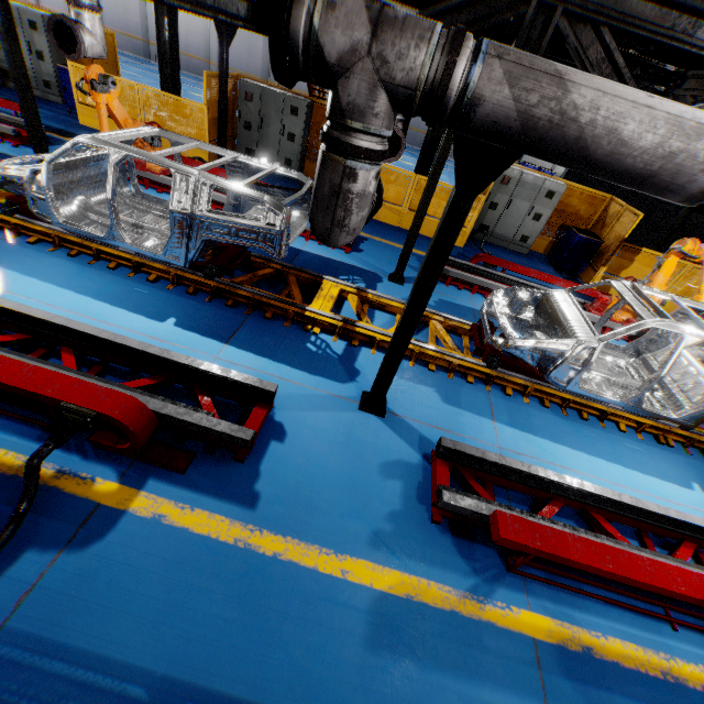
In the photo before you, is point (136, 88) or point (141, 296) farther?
point (136, 88)

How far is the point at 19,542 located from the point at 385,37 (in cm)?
439

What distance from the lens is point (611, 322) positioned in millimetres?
8102

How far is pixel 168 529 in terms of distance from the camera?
3.05 metres

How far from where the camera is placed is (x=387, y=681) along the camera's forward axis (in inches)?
104

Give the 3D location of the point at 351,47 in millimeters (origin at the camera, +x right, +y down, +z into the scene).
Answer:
(-3, -1836, 2125)

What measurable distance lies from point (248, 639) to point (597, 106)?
14.1 feet

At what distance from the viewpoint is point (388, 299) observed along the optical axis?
6605 millimetres

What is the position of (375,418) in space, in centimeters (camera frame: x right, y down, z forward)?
(31, 87, 460)

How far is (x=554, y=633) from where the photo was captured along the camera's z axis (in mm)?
3191

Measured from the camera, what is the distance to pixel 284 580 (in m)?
2.98

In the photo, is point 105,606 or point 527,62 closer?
point 527,62

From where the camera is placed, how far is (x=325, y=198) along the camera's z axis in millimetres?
2695

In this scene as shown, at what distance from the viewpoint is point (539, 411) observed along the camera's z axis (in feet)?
18.2

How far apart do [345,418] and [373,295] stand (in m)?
2.90

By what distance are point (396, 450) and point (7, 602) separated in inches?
139

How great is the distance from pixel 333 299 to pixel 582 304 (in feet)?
21.7

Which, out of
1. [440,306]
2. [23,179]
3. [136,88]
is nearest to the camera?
[23,179]

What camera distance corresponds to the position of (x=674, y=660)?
327cm

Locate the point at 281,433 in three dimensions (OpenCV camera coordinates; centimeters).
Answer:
(-82, 95, 407)

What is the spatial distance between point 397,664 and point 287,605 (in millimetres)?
963

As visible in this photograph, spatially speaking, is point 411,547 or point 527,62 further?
point 411,547

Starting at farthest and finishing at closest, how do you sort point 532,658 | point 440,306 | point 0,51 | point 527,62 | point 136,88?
point 0,51 > point 136,88 > point 440,306 > point 532,658 > point 527,62
